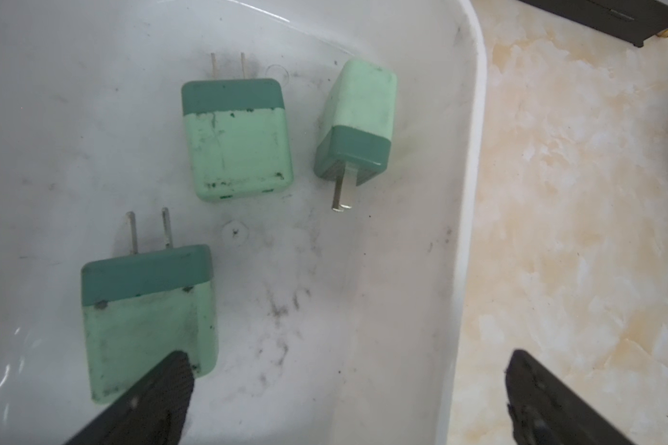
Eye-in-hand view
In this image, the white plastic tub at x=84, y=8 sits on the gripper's left.
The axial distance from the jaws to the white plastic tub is 79 millimeters.
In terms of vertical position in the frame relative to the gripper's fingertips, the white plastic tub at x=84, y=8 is further up.
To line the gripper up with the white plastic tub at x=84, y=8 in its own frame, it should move 104 millimeters left and 91 millimeters up.
